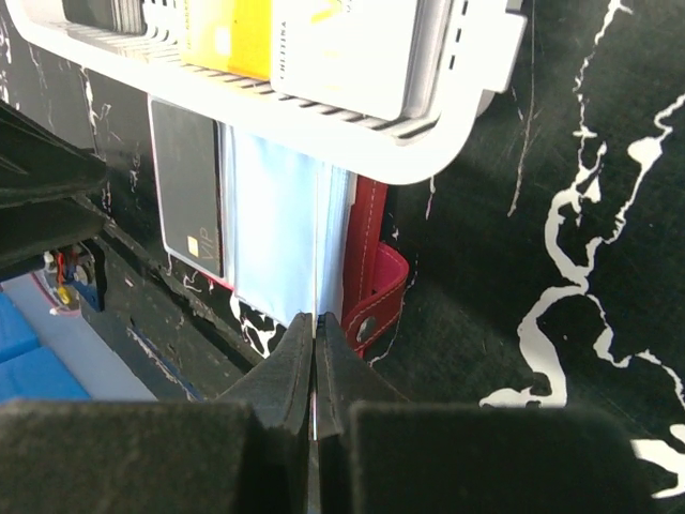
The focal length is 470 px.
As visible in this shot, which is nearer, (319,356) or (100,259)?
(319,356)

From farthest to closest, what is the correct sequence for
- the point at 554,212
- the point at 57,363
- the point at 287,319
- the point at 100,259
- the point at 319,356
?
the point at 57,363 > the point at 100,259 > the point at 287,319 > the point at 554,212 > the point at 319,356

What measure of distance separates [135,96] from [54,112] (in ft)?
0.440

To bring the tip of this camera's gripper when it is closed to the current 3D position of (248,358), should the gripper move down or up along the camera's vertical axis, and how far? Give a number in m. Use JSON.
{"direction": "down", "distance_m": 0.044}

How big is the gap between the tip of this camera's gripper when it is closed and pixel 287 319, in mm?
75

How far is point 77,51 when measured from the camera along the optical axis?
0.207 metres

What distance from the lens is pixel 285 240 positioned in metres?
0.205

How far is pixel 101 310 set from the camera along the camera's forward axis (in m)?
0.415

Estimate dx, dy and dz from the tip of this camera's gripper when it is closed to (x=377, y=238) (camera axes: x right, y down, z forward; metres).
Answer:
(0.022, -0.028, 0.032)

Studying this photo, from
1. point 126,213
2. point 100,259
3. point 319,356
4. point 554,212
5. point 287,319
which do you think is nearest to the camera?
point 319,356

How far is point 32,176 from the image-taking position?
207 mm

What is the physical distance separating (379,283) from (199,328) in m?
0.185

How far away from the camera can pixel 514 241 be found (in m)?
0.151

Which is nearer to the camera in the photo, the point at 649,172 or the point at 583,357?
the point at 649,172

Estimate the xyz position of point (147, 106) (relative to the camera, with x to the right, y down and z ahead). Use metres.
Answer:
(-0.112, -0.086, 0.261)

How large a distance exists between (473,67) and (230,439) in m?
0.095

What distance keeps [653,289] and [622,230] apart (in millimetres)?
18

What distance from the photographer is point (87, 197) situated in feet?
1.172

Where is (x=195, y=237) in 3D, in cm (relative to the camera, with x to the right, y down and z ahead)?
(-8.2, -1.1, 25.3)

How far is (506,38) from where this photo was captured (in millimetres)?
97

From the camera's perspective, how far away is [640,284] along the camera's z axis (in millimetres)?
132

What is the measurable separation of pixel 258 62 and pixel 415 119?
6.2 cm

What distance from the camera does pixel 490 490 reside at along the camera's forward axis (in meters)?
0.030

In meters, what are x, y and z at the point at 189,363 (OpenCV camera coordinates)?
(-0.115, 0.080, 0.342)

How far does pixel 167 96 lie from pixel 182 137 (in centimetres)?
5.9

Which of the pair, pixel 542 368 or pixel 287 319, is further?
pixel 287 319

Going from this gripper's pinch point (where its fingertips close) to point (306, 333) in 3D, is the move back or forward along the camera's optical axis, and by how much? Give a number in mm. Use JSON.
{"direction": "back", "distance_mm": 28}
